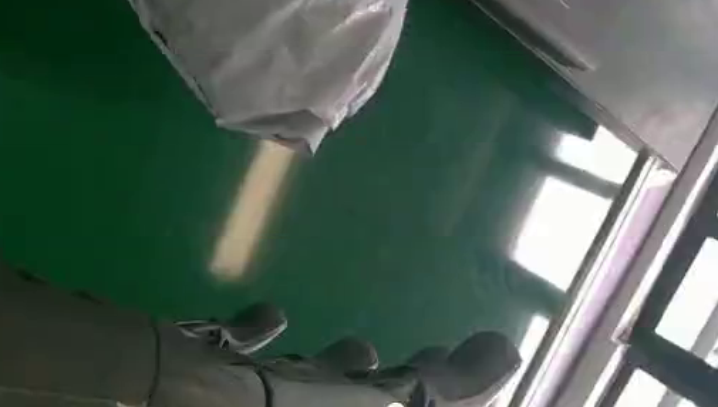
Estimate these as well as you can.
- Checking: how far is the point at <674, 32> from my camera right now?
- 451 mm or so.
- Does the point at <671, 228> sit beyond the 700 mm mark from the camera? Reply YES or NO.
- YES
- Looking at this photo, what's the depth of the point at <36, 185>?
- Estimated at 232 mm.
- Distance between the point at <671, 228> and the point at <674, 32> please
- Around 1520 mm.
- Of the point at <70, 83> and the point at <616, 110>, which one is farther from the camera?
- The point at <616, 110> is farther.
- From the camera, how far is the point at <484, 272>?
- That's 478 mm.
